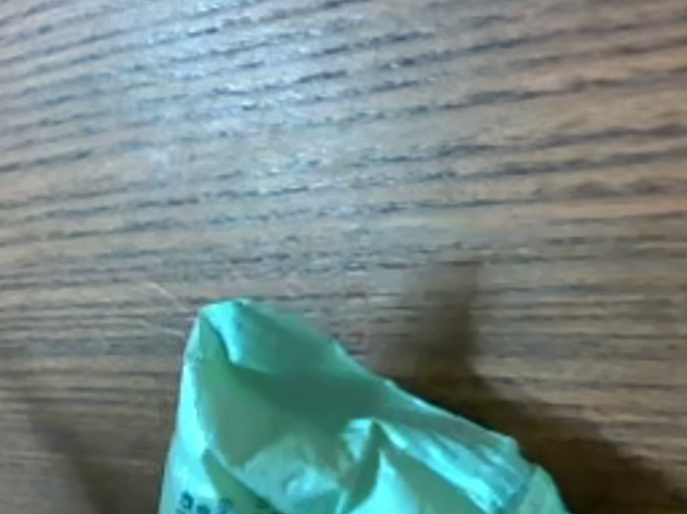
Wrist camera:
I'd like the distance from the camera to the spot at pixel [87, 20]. Roughly 5.1 inches.
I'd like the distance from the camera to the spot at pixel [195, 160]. Roughly 4.8 inches.
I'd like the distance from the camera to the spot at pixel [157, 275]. Roughly 5.0 inches.
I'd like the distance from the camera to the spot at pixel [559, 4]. Roughly 3.7 inches.
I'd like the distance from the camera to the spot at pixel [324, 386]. Roughly 3.7 inches.
